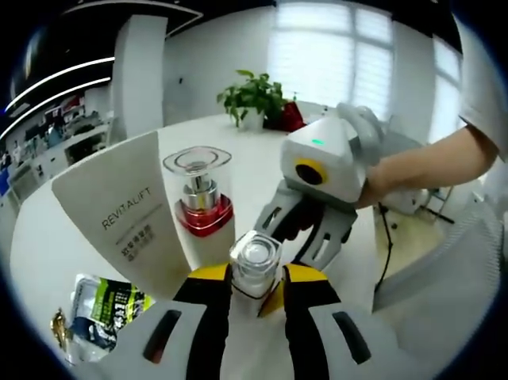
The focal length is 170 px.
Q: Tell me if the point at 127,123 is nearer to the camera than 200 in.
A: Yep.
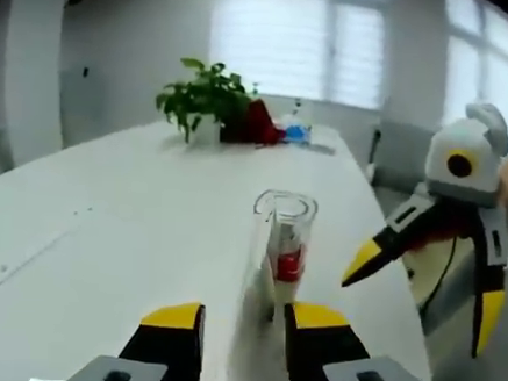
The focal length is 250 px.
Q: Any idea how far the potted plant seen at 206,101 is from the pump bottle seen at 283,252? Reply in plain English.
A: approx 30.5 in
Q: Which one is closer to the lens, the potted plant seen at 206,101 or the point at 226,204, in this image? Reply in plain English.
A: The point at 226,204, by the look of it.
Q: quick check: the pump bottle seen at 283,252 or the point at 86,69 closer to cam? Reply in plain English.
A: Closer: the pump bottle seen at 283,252
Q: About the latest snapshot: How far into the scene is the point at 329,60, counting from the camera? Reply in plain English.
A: The camera is 80.5 in from the point at 329,60.
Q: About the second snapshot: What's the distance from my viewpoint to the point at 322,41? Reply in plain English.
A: Looks like 78.1 in.
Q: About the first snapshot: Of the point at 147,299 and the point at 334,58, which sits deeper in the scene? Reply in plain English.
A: I'd go with the point at 334,58.
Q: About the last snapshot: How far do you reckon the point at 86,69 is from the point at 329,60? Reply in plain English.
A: Approximately 117.9 in.
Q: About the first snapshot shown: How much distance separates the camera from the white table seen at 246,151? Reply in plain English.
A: Looks like 23.5 in.
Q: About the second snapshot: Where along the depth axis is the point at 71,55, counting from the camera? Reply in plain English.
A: 94.3 in or so.
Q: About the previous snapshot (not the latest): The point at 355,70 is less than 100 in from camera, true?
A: Yep.
